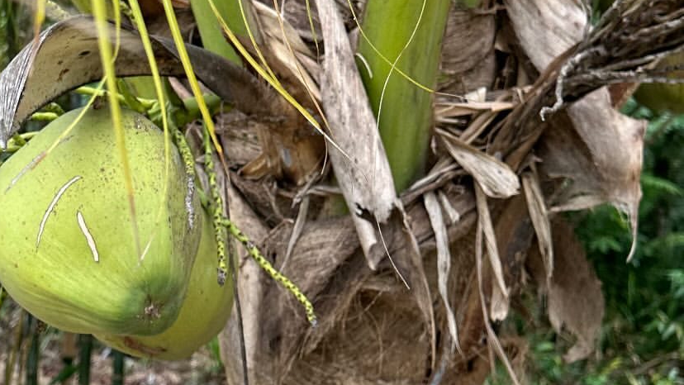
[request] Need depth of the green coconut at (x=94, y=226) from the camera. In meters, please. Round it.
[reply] 1.34 meters
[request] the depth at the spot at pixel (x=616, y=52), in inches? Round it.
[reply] 61 inches
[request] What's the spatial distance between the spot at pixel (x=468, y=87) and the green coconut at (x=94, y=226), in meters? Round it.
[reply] 0.62 meters
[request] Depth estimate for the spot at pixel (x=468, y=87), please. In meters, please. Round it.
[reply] 1.81 meters
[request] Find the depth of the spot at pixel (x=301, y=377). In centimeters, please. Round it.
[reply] 178 centimeters
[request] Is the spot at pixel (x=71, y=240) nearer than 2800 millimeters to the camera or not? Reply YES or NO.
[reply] YES
